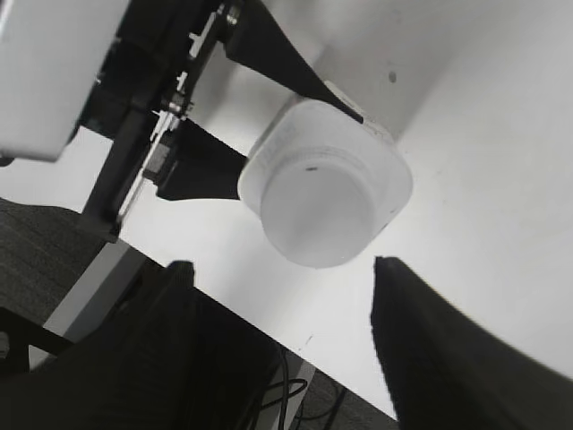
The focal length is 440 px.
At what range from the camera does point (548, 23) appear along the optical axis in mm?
225

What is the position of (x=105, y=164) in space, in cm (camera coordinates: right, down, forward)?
(-7.4, -1.4, 17.8)

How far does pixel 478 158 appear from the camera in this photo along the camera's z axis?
0.25m

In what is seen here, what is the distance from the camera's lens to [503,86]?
23.7 cm

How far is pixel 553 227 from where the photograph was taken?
25.4 cm

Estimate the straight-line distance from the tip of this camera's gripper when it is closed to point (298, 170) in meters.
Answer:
0.04

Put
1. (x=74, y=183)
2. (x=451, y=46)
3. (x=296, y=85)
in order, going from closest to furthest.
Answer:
(x=296, y=85) → (x=451, y=46) → (x=74, y=183)

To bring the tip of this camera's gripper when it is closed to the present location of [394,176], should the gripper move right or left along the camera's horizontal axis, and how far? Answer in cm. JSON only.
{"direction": "right", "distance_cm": 4.0}

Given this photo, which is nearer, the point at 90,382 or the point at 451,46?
the point at 90,382

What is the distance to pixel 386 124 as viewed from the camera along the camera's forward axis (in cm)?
25.2

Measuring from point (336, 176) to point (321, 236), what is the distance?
0.067ft

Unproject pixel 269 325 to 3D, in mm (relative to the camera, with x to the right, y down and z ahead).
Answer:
(-13, 87, 302)

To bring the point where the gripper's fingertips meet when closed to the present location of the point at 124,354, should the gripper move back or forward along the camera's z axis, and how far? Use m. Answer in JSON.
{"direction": "back", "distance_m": 0.046}

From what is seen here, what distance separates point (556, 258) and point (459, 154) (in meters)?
0.09

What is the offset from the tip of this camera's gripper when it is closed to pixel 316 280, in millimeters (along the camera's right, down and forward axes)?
(19, 28, 166)

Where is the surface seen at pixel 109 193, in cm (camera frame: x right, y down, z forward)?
(-7.6, -0.2, 18.8)

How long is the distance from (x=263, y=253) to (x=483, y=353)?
21.8cm

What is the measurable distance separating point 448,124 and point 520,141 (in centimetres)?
4.0

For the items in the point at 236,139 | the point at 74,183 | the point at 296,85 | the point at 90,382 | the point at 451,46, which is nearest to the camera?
the point at 90,382

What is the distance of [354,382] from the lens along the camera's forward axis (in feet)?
1.00

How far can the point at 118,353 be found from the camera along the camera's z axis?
76 mm

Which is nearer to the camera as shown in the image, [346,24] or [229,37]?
[229,37]

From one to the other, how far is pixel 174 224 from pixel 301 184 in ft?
0.56

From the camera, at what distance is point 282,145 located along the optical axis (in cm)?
16.3

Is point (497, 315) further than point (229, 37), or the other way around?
point (497, 315)

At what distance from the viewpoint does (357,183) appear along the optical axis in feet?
0.46

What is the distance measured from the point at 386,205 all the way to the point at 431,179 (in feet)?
0.34
